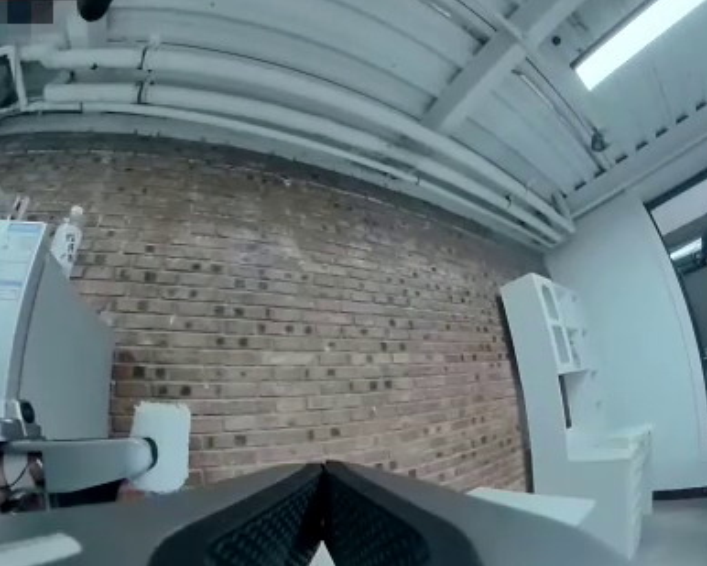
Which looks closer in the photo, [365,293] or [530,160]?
[365,293]

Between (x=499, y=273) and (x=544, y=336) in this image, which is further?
(x=499, y=273)

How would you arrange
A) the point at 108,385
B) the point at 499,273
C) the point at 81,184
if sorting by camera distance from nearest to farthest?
1. the point at 108,385
2. the point at 81,184
3. the point at 499,273

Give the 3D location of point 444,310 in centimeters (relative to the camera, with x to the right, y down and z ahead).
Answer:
(50.7, 14.5, 151.4)

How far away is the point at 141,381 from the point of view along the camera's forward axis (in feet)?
2.30

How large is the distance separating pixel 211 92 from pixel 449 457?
79.15 inches

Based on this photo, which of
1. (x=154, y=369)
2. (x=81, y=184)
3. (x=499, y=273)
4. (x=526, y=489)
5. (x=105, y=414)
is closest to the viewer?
(x=105, y=414)

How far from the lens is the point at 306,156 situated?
4.935 feet

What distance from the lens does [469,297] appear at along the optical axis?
1689 millimetres

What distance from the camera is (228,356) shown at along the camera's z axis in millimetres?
879

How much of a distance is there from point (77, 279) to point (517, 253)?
2.91 metres

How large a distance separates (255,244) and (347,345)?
578 millimetres

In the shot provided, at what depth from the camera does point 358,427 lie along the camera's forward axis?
99.1cm

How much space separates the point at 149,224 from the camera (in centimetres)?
94.1

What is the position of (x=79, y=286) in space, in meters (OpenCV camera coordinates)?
(-0.963, -0.026, 0.714)

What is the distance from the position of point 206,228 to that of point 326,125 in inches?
29.90

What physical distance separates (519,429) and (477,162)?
64.42 inches

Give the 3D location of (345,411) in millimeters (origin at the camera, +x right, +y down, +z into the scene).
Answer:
(-26, 497, 997)

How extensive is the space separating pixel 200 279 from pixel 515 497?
5.240 ft

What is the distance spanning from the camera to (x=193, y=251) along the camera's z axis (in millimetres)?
984

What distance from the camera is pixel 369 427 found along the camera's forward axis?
3.324 feet

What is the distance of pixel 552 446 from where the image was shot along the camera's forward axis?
4.125 ft

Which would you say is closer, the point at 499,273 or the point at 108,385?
the point at 108,385
